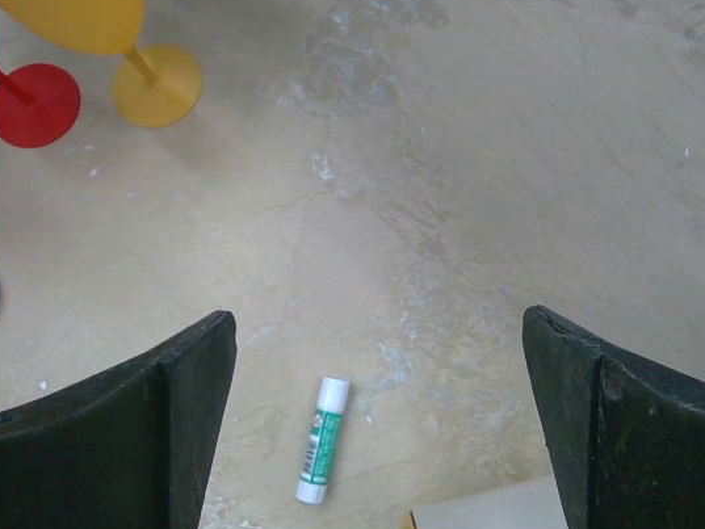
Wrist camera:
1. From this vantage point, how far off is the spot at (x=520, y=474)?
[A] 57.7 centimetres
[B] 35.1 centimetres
B
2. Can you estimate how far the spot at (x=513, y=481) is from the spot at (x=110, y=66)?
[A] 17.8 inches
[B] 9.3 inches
A
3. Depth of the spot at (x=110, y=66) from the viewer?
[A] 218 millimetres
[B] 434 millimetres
B
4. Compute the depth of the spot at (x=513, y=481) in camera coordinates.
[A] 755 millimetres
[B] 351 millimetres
B
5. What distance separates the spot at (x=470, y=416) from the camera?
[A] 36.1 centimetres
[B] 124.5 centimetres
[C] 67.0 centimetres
A
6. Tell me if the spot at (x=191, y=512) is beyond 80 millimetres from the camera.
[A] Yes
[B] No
A
